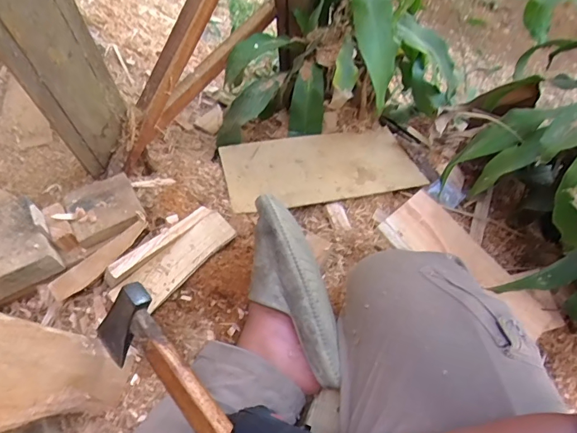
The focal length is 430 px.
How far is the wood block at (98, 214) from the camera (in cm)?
67.0
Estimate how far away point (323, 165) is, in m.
0.899
